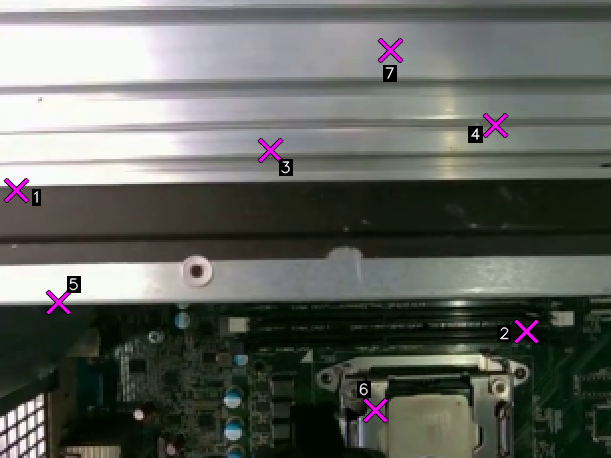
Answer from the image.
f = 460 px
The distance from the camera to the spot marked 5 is seven centimetres.
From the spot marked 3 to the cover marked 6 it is fourteen centimetres.
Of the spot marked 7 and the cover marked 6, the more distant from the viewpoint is the spot marked 7.
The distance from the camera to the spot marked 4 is twenty-six centimetres.
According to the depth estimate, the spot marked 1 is seven centimetres from the camera.
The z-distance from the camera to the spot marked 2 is twenty-two centimetres.
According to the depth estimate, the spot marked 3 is twenty-five centimetres from the camera.
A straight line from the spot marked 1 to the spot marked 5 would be two centimetres long.
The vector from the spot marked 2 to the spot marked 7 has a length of sixteen centimetres.
